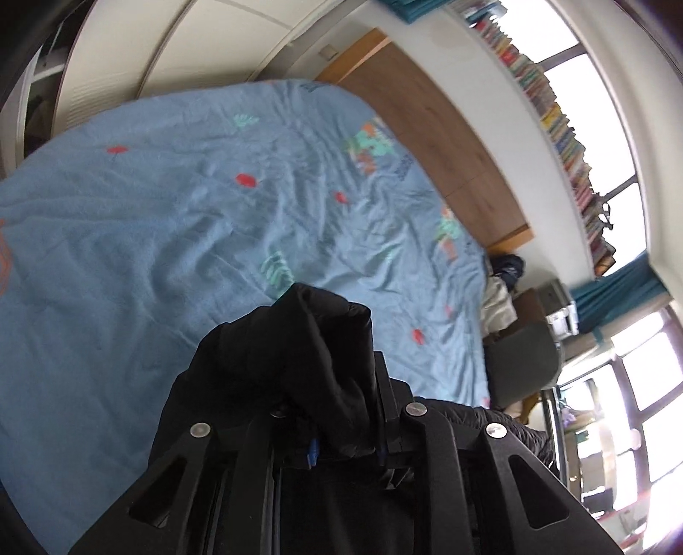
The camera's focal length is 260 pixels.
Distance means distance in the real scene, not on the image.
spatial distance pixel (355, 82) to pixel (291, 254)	1.384 m
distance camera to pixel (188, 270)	0.292 m
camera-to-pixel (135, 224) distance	0.253 m
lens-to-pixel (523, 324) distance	1.606 m
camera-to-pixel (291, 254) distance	0.443 m
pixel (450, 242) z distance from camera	1.212 m
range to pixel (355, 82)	1.182 m
